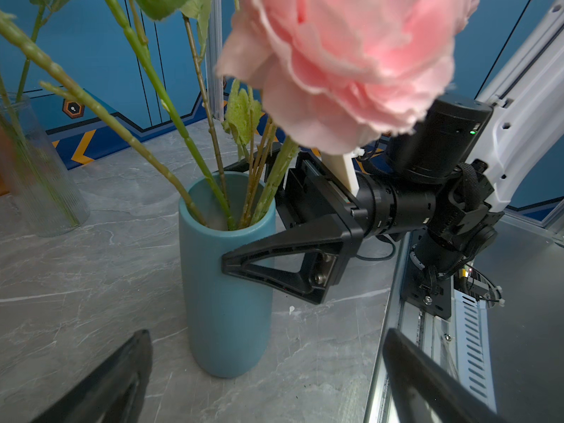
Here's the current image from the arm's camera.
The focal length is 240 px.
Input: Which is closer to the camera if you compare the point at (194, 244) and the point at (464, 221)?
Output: the point at (194, 244)
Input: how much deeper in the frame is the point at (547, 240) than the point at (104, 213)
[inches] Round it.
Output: about 5in
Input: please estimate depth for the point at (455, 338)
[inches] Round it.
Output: about 14in
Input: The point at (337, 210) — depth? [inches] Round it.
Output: about 7in
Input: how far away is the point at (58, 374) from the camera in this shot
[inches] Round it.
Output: about 10in
